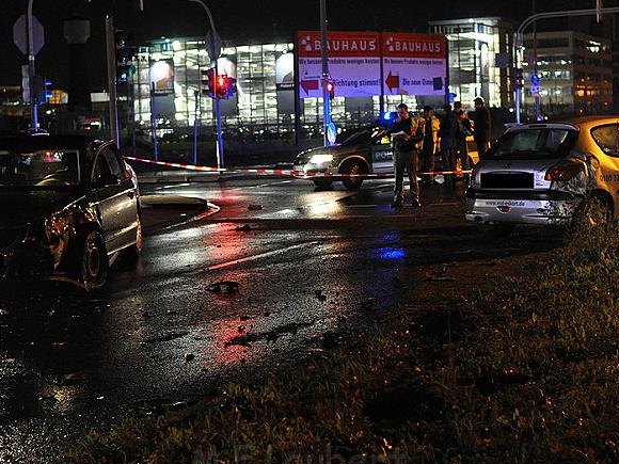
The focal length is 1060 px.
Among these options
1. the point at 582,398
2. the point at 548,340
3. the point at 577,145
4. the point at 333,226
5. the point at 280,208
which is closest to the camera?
the point at 582,398

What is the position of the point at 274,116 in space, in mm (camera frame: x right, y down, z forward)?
(-2315, -7692, 70631)

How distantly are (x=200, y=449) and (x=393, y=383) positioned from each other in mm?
1694

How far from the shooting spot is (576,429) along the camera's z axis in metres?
5.14

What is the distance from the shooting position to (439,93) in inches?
2688

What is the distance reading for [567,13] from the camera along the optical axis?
36.9 metres

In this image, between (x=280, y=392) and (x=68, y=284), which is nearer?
(x=280, y=392)

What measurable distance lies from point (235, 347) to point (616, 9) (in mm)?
29898

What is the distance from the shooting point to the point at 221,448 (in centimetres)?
485

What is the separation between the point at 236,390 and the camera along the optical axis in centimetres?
585

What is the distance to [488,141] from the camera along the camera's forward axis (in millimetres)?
23531

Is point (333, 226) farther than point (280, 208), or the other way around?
point (280, 208)

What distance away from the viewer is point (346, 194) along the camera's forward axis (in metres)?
22.8

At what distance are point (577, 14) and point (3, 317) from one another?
3042cm

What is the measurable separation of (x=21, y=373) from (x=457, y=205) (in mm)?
12482

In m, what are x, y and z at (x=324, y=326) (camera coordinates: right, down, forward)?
(0.12, 0.76, 8.48)

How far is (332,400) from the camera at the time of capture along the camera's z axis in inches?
221

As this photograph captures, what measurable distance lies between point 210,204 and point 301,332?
13.4 m

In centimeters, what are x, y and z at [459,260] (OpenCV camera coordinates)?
(167, 32, 1188)

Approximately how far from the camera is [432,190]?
2247 centimetres

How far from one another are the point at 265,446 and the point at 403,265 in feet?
22.9

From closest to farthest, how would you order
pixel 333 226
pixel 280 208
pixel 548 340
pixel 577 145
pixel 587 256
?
pixel 548 340
pixel 587 256
pixel 577 145
pixel 333 226
pixel 280 208

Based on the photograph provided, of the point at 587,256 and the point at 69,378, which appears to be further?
the point at 587,256
